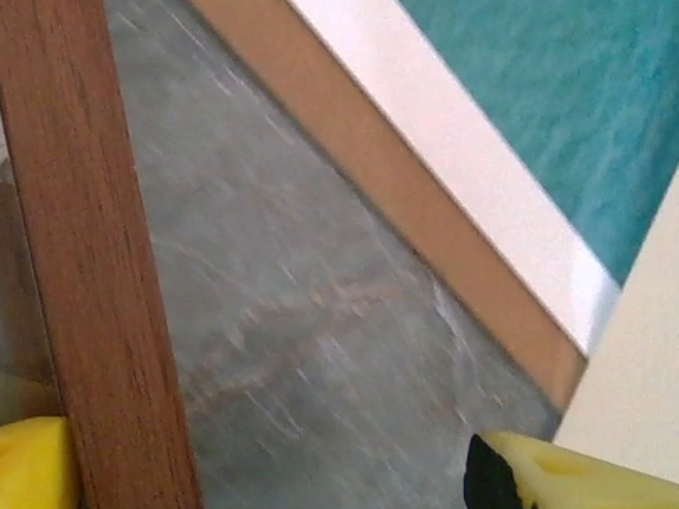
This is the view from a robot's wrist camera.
Q1. Work out how far point (165, 210) is from the camera's viewpoint. Give it in centimeters.
A1. 10.2 cm

Q2. How far away does point (73, 331) sit from the point where this was shot (centimeters)?
A2. 8.6 cm

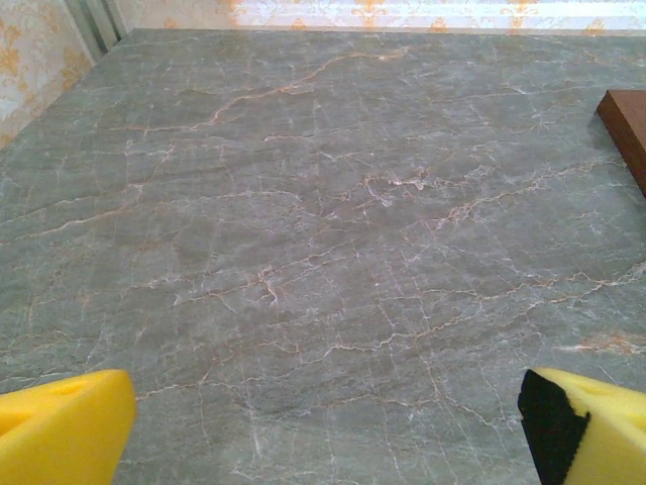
Q3. Work out how far point (160, 45) is from the camera's viewpoint. Give it in centimeters.
A3. 38.7 cm

Q4. How far away does point (166, 244) sit from the point where this was shot (centimeters)?
A4. 21.8 cm

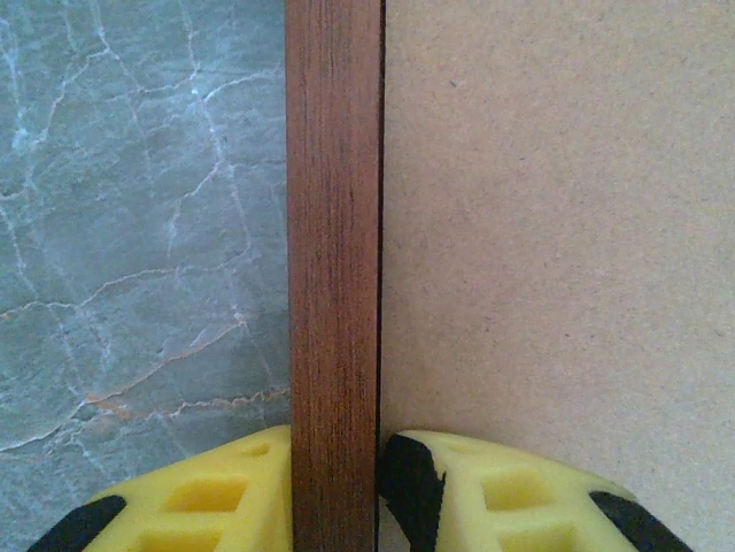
Q5. Work out how far point (594, 267) is from the camera's viewpoint. Give it in centimeters.
A5. 8.9 cm

Q6. How far away does point (515, 150) sit from the point where this was shot (centimeters)?
A6. 8.7 cm

